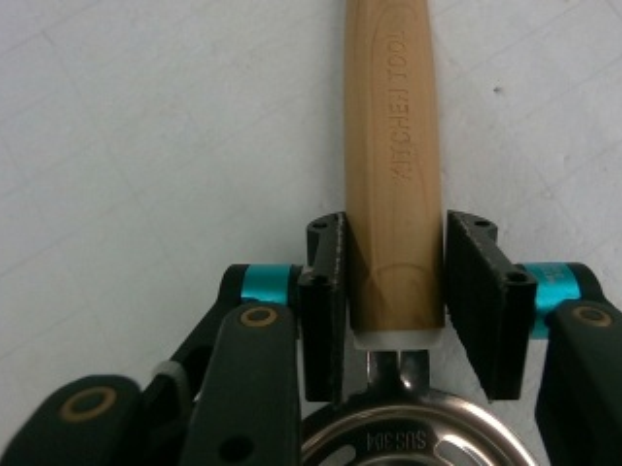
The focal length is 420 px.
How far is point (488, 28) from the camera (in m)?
0.118
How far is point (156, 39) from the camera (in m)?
0.121
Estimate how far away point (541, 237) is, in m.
0.107
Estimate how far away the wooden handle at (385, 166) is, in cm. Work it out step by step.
Physical size ≈ 2.0 cm
Opposite edges: (347, 167), (439, 165)
Size in the image = √((439 - 347)² + (167 - 165)²) = 92 px
Distance from the camera = focal length · physical size / size in the image = 420 · 2.0 / 92 = 9.1 cm
